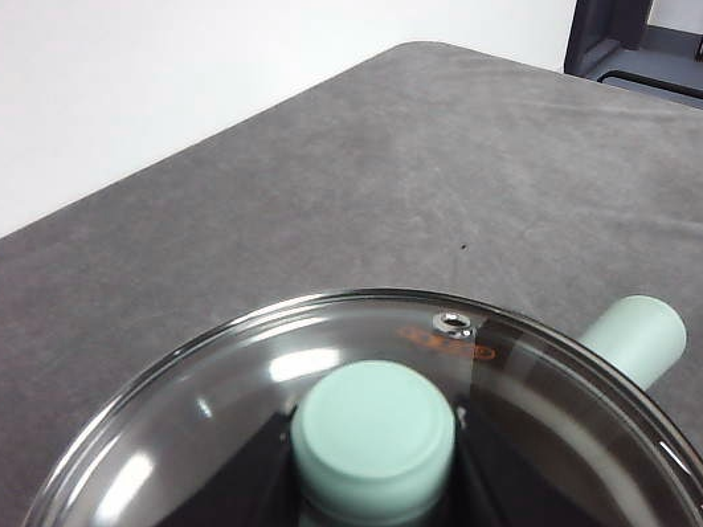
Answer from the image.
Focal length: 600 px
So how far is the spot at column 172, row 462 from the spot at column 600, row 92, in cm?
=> 66.6 cm
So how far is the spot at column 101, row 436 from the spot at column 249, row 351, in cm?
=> 4.7 cm
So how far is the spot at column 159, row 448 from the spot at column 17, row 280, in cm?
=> 32.6 cm
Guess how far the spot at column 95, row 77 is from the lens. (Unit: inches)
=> 19.2 in
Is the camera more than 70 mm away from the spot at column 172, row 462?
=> yes
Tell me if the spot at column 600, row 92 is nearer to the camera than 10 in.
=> no
